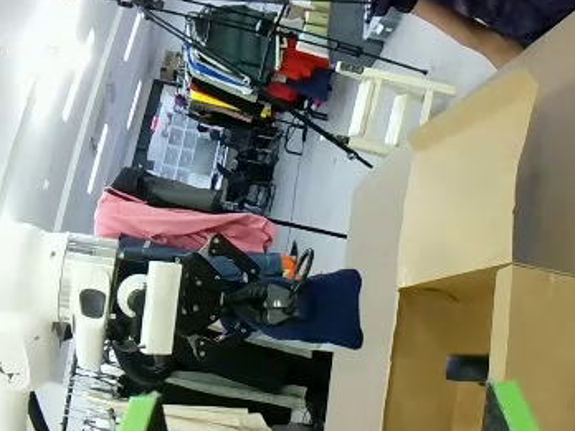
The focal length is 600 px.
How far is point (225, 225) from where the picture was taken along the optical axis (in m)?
2.270

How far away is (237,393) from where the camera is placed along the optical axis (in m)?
2.083

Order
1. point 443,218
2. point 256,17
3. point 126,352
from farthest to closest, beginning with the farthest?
point 256,17 → point 443,218 → point 126,352

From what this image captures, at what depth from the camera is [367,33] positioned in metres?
4.229

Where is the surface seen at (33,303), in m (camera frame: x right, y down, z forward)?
(-0.233, 0.079, 0.513)

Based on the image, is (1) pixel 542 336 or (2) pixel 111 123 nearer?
(1) pixel 542 336

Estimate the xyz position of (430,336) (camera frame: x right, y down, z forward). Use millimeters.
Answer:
(169, 143, 688)

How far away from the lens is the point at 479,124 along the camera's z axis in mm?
605

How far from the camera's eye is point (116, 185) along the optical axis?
2.251 meters

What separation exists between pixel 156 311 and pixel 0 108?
12.884 ft

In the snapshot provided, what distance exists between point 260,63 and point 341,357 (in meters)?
3.474

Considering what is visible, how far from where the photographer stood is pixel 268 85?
172.65 inches

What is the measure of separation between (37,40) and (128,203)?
2731 mm

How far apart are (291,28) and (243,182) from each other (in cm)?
206.1

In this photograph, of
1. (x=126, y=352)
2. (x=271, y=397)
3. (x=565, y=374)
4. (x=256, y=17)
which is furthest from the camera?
(x=256, y=17)

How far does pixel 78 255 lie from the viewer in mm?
526

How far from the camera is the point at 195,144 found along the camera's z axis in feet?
18.145

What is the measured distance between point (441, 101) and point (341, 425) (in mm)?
2254

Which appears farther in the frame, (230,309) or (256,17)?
(256,17)

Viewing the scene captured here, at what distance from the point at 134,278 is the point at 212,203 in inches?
72.37

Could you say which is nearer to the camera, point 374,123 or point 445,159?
point 445,159

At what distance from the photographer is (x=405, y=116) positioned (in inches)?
123.25

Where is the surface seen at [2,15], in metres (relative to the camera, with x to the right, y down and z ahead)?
(-1.823, -1.274, 3.390)
